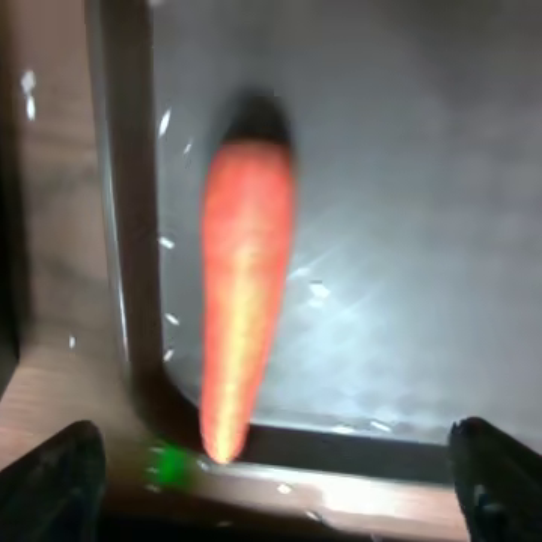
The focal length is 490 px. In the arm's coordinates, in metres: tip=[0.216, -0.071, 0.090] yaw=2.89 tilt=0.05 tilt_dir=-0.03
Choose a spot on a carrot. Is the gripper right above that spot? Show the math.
Carrot: pixel (249, 202)
Where the gripper would land: (288, 261)
Gap right in the picture: about -0.012 m
Gap up in the picture: about 0.024 m
Picture right, in the arm's axes = (cos(yaw), sin(yaw)) = (cos(2.89), sin(2.89)) = (-0.969, 0.249)
Picture up, in the arm's axes = (-sin(yaw), cos(yaw)) = (-0.249, -0.969)
Move = gap right * picture right + gap up * picture up = -0.012 * (-0.969, 0.249) + 0.024 * (-0.249, -0.969) = (0.006, -0.026) m
New position = tip + move = (0.216, -0.071) + (0.006, -0.026) = (0.222, -0.097) m
Distance to move = sqrt(0.006^2 + (-0.026)^2) = 0.027 m
Lined up (within 0.02 m)? 0.027 >= 0.02, so no
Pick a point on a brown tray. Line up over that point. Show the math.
Brown tray: pixel (523, 279)
Where the gripper would land: (288, 261)
Gap right in the picture: about 0.087 m
Gap up in the picture: about -0.009 m
Picture right, in the arm's axes = (cos(yaw), sin(yaw)) = (cos(2.89), sin(2.89)) = (-0.969, 0.249)
Picture up, in the arm's axes = (-sin(yaw), cos(yaw)) = (-0.249, -0.969)
Move = gap right * picture right + gap up * picture up = 0.087 * (-0.969, 0.249) + (-0.009) * (-0.249, -0.969) = (-0.082, 0.030) m
New position = tip + move = (0.216, -0.071) + (-0.082, 0.030) = (0.134, -0.041) m
Distance to move = sqrt((-0.082)^2 + 0.030^2) = 0.087 m
Lined up before moving (within 0.02 m)? 0.087 >= 0.02, so no
